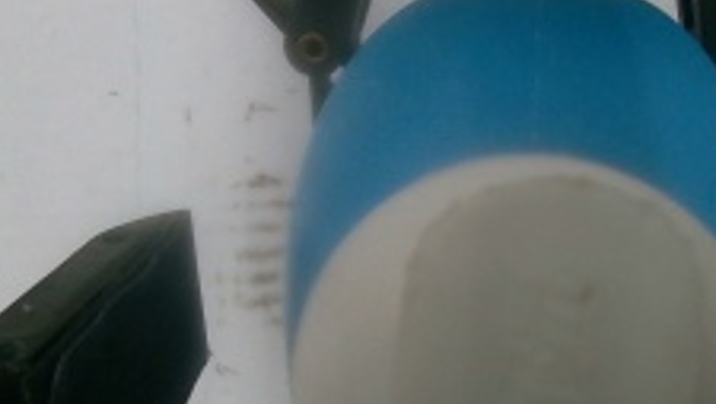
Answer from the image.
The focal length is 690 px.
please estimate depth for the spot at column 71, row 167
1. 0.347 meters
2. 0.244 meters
1.
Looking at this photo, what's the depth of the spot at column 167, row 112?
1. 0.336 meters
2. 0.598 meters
1.
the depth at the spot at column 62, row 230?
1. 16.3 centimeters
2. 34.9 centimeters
2.
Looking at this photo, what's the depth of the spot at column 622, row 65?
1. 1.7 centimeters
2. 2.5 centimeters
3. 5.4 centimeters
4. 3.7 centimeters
3.
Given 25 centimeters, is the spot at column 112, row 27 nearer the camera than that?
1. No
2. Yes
1.
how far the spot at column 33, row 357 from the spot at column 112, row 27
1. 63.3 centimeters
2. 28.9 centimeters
2.
